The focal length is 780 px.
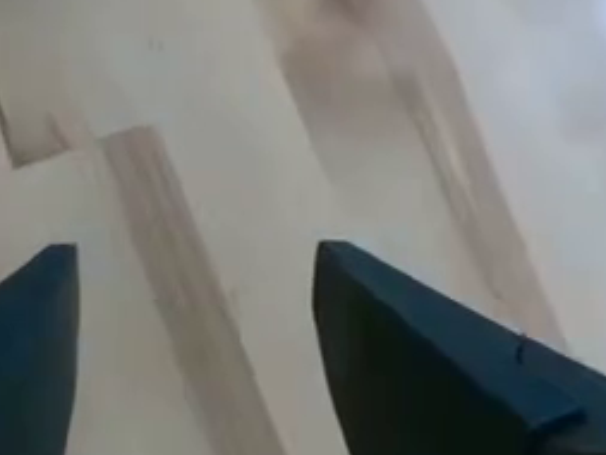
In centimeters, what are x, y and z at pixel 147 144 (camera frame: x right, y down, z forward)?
(-4.5, -2.4, 22.3)

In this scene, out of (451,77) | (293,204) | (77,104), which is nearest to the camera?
(77,104)

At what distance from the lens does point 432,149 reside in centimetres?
26.2

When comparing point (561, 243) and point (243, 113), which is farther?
point (561, 243)

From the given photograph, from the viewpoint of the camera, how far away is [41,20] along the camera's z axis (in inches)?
8.43

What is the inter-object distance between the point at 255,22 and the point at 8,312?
7.12 inches

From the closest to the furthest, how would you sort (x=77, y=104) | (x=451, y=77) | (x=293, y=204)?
(x=77, y=104) → (x=293, y=204) → (x=451, y=77)

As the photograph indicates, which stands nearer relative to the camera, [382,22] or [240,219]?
[240,219]

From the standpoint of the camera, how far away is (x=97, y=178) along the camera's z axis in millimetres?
216

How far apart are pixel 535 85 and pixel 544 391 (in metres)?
0.23

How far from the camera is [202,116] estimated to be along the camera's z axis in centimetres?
23.1

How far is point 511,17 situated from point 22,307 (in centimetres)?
24.0

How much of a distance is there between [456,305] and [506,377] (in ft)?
0.05

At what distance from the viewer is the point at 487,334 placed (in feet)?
0.28

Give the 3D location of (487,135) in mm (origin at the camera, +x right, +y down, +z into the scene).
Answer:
(59, -31, 271)

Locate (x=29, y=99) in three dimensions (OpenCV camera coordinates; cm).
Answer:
(-7.7, -3.6, 21.0)

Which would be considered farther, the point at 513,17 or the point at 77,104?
the point at 513,17

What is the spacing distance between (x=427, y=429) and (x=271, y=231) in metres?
0.16

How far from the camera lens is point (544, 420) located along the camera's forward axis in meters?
0.07

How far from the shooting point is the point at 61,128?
21.3 centimetres

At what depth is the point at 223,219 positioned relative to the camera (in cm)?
23.0

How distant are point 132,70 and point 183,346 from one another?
81 mm

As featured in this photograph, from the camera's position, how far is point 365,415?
9.6 cm
